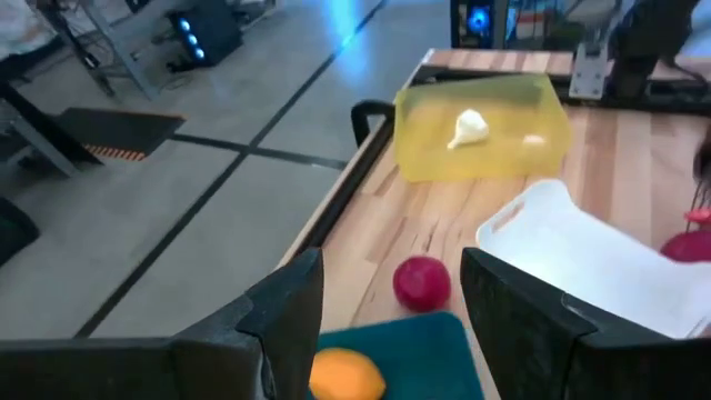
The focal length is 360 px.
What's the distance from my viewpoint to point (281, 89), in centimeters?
279.9cm.
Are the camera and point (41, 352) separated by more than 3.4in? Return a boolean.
False
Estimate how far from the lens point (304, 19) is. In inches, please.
149.3in.
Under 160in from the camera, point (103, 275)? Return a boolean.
True
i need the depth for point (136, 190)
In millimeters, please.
2237mm.
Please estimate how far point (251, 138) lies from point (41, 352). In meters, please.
2.494m.
